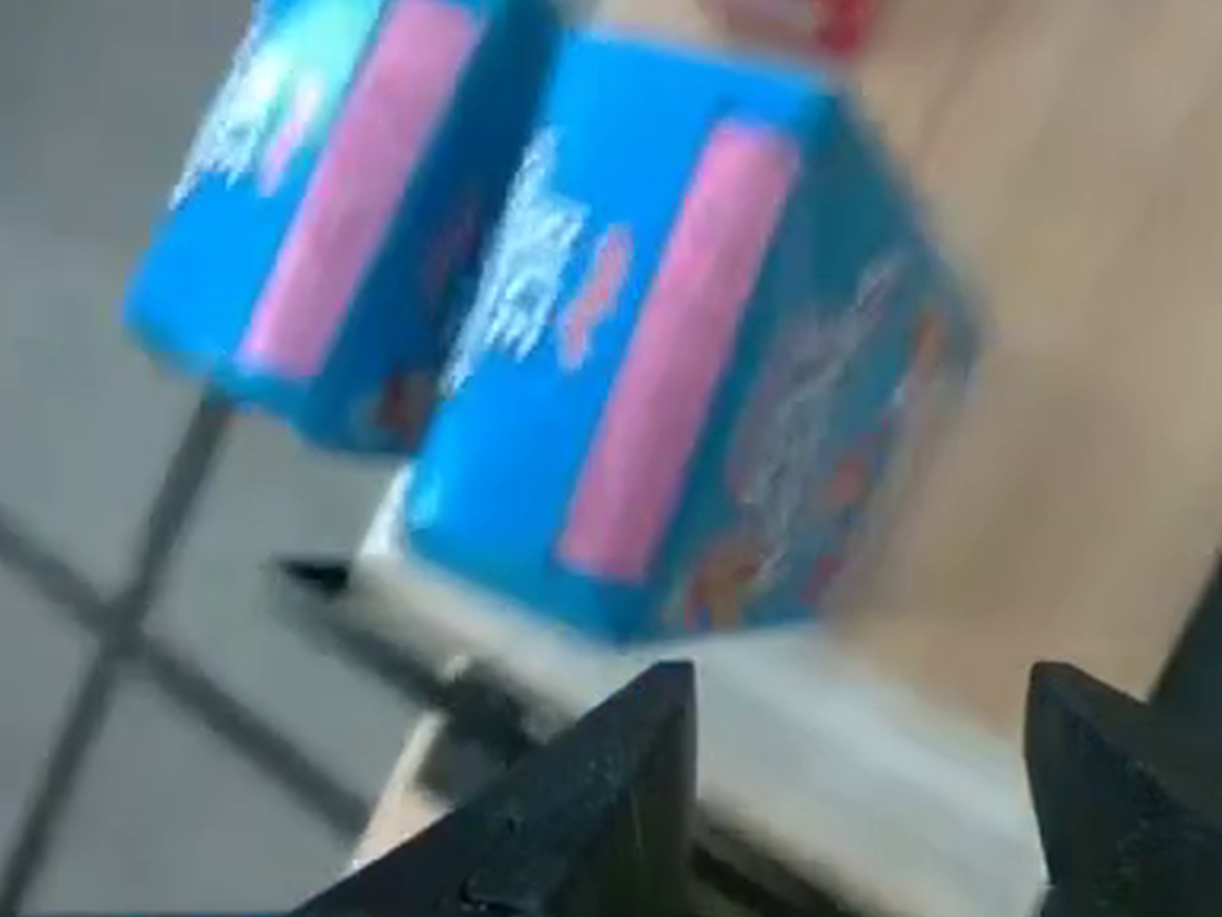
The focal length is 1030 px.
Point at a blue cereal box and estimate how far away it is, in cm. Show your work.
Pixel: (720, 335)
Opposite edges: (608, 637), (814, 79)
Apparent size = √((814 - 608)² + (637 - 79)²) = 595 px
True size ≈ 7.1 cm
Depth = focal length · true size / apparent size = 1030 · 7.1 / 595 = 12.3 cm
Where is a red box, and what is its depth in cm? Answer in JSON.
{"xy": [793, 4], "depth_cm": 22.2}
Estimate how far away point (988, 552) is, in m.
0.23
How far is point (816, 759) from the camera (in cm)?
23.8
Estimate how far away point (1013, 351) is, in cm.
23.0
